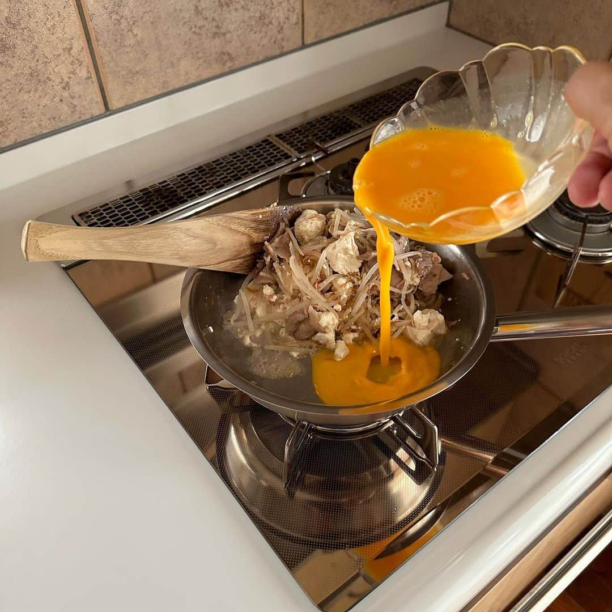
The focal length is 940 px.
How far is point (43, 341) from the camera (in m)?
0.812
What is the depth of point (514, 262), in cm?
89.1
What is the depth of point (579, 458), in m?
0.714
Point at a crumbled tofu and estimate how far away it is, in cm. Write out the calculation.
Pixel: (344, 254)
Edge pixels: (344, 234), (344, 273)
Size in pixels = 273 - 234 = 39 px
Physical size ≈ 3.3 cm
Distance from the camera = focal length * physical size / size in pixels = 940 * 3.3 / 39 = 79.5 cm
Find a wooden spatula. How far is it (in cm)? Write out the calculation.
Pixel: (161, 240)
Edge pixels: (21, 245), (298, 211)
Size in pixels = sqrt((298 - 21)^2 + (245 - 211)^2) = 279 px
Physical size ≈ 22.4 cm
Distance from the camera = focal length * physical size / size in pixels = 940 * 22.4 / 279 = 75.5 cm
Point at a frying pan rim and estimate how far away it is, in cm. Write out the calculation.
Pixel: (352, 408)
Edge pixels: (192, 345), (489, 338)
Size in pixels = sqrt((489 - 192)^2 + (345 - 338)^2) = 297 px
Physical size ≈ 21.9 cm
Distance from the camera = focal length * physical size / size in pixels = 940 * 21.9 / 297 = 69.3 cm
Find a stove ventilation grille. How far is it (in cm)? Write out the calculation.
Pixel: (246, 163)
Edge pixels: (79, 224), (432, 70)
Size in pixels = sqrt((432 - 79)^2 + (224 - 70)^2) = 385 px
Physical size ≈ 40.2 cm
Distance from the camera = focal length * physical size / size in pixels = 940 * 40.2 / 385 = 98.2 cm
